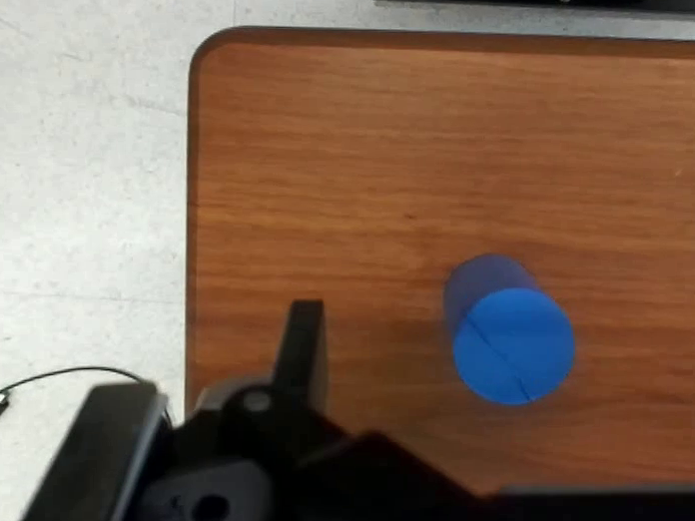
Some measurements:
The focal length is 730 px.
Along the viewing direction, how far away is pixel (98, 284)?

105.7 centimeters

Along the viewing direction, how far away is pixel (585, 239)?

23.8 centimeters

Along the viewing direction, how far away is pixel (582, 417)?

24.9 centimeters

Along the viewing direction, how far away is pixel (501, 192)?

23.8 centimeters

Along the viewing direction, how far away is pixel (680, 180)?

23.0 centimeters

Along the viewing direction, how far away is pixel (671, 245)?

23.5 centimeters

